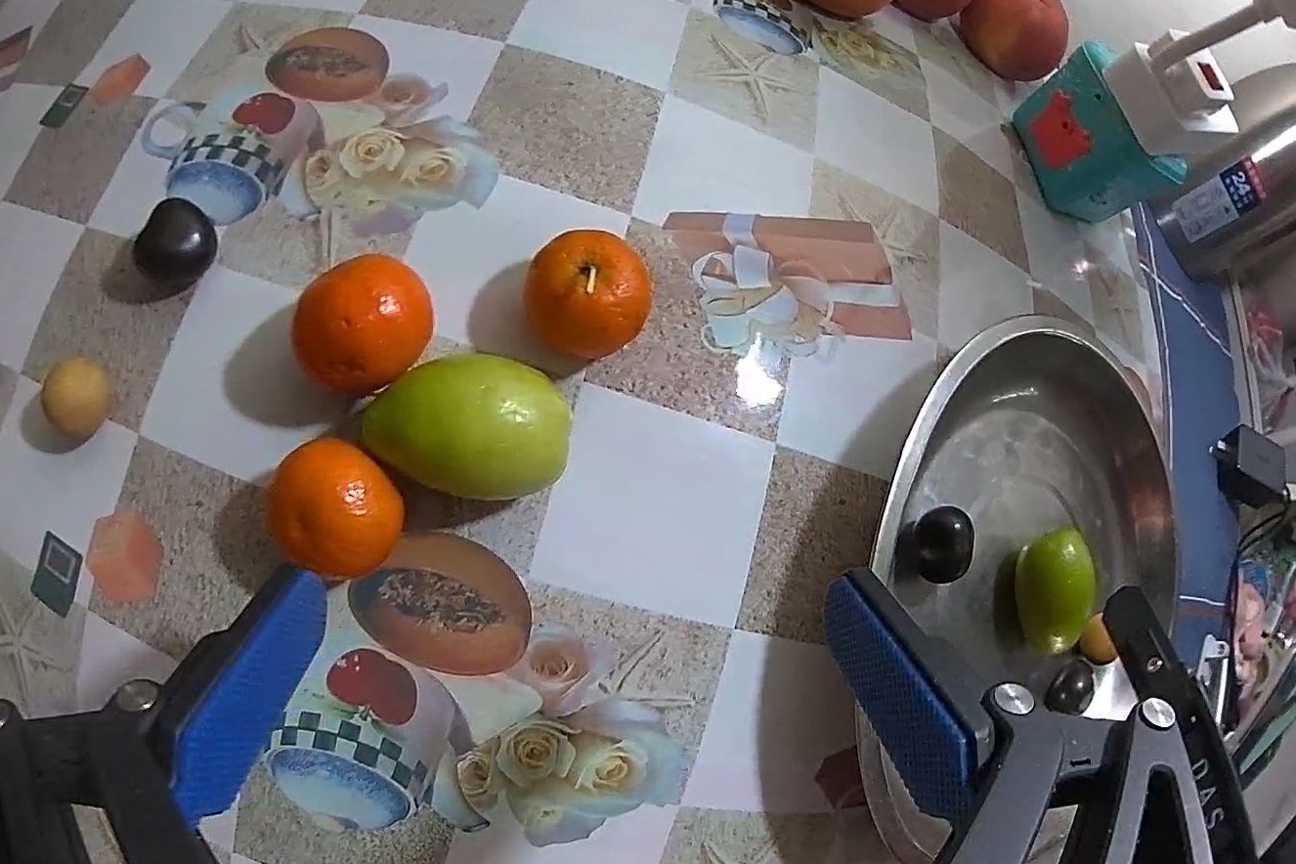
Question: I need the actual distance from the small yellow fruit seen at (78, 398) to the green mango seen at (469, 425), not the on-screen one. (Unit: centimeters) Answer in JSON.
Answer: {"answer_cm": 13}

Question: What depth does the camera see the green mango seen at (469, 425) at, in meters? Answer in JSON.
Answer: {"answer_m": 0.14}

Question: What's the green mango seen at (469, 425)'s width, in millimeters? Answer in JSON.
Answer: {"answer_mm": 35}

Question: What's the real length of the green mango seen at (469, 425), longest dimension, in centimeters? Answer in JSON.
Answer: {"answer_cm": 5}

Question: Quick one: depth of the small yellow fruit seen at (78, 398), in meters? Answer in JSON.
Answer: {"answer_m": 0.14}

